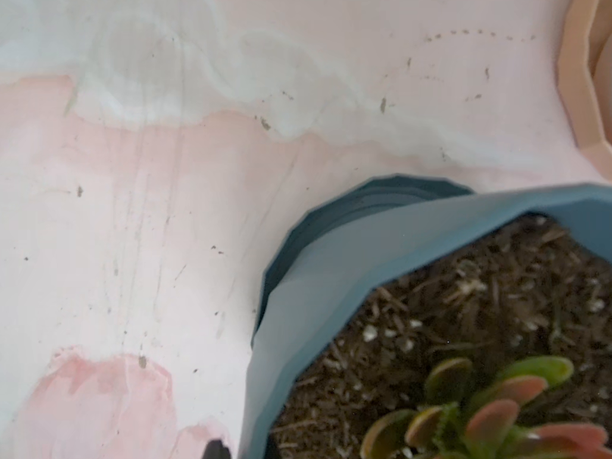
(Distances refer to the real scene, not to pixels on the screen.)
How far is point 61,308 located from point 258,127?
0.129 metres

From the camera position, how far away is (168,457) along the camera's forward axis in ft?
0.652

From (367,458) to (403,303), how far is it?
38 mm

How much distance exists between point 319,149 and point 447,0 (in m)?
0.087

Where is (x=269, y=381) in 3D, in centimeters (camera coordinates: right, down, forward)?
(-0.7, 2.7, 7.7)

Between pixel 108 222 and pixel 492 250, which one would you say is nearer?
pixel 492 250

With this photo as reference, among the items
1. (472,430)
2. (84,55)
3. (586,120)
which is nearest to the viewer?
(472,430)

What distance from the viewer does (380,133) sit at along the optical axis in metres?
0.203

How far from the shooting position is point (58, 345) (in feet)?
0.601

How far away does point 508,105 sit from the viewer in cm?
21.3

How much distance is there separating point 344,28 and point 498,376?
0.503 ft

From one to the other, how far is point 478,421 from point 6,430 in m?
0.216

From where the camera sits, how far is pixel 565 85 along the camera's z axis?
0.213m

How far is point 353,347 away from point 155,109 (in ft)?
0.458

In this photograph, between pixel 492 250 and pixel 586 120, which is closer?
pixel 492 250

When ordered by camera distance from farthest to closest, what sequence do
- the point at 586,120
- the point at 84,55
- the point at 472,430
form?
the point at 586,120 > the point at 84,55 > the point at 472,430

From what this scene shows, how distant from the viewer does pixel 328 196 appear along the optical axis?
0.201 metres

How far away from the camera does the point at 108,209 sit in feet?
0.597

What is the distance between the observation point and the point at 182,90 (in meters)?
0.184

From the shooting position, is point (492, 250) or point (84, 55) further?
point (84, 55)

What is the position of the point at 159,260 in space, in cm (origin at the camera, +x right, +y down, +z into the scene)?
(-7.3, 1.4, 18.9)

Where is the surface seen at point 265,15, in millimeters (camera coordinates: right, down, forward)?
(-20, -94, 188)

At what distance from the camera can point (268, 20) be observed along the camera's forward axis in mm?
188
